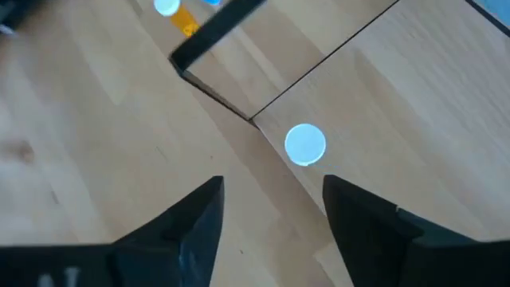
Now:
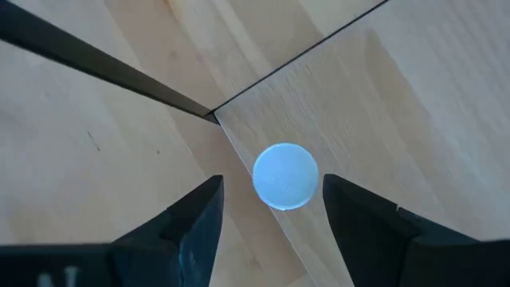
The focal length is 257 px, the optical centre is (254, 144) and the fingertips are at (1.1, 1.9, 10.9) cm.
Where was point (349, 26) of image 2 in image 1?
[342, 47]
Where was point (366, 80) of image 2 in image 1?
[358, 84]
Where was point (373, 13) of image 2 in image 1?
[358, 35]
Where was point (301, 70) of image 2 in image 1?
[311, 82]
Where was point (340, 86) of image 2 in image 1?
[340, 90]
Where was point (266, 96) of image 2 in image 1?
[288, 104]
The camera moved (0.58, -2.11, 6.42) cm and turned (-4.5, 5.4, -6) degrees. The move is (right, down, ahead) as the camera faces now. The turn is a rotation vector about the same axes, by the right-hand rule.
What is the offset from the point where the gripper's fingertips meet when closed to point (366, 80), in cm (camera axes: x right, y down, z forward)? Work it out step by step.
Match in image 1: (358, 84)
Lens distortion: small
Corrected for the turn = (358, 84) rotated by (4.5, -5.4, 6) degrees = (339, 75)
Shift in x = 339 - 366 = -27 px
Pixels from centre = 339 - 254 = 85 px
Depth = (focal length * move right - pixels from centre * move ahead) / shift = (257 * 0.58 - 85 * 6.42) / (-27) = (149.06 - 545.7) / (-27) = -396.64 / (-27) = 14.7 cm
Right of the camera = (x - centre x) * depth / focal length = (366 - 254) * 14.7 / 257 = 6.4 cm
Down from the camera = (y - centre y) * depth / focal length = (80 - 144) * 14.7 / 257 = -3.7 cm
Offset = (right, down, depth) - fingertips = (6.4, -3.7, 14.7) - (1.1, 1.9, 10.9) = (5.3, -5.6, 3.8) cm
Between the fingers? no
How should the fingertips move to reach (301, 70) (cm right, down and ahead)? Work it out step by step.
Match in image 1: (311, 82)
Lens distortion: small
Corrected for the turn = (311, 82) rotated by (4.5, -5.4, 6) degrees = (294, 67)
Shift in x = 294 - 301 = -7 px, too small to triangulate
Depth by eye ~ 15.3 cm
Right of the camera = (x - centre x) * depth / focal length = (301 - 254) * 15.3 / 257 = 2.8 cm
Down from the camera = (y - centre y) * depth / focal length = (70 - 144) * 15.3 / 257 = -4.4 cm
Offset = (right, down, depth) - fingertips = (2.8, -4.4, 15.3) - (1.1, 1.9, 10.9) = (1.7, -6.3, 4.4) cm
Between the fingers? no
